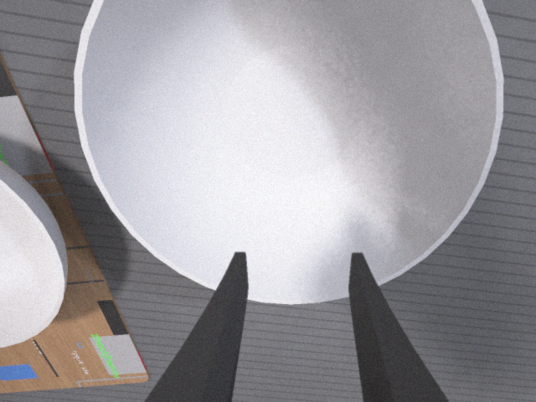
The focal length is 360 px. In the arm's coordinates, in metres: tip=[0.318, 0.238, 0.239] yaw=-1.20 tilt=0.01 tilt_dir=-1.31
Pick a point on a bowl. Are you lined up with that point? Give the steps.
Bowl: at (289, 132)
Going straight down, the gripper lands at: (298, 116)
Offset right in the picture: about -0.006 m
Offset up in the picture: about -0.010 m
Picture right, in the arm's axes = (cos(yaw), sin(yaw)) = (cos(-1.20), sin(-1.20)) = (0.362, -0.932)
Picture up, in the arm's axes = (-sin(yaw), cos(yaw)) = (0.932, 0.362)
Move = offset right * picture right + offset up * picture up = -0.006 * (0.362, -0.932) + (-0.010) * (0.932, 0.362) = (-0.011, 0.002) m
New position = tip + move = (0.318, 0.238) + (-0.011, 0.002) = (0.307, 0.240) m
Distance to move = sqrt((-0.011)^2 + 0.002^2) = 0.011 m
Lined up (within 0.02 m)? 0.011 < 0.02, so yes
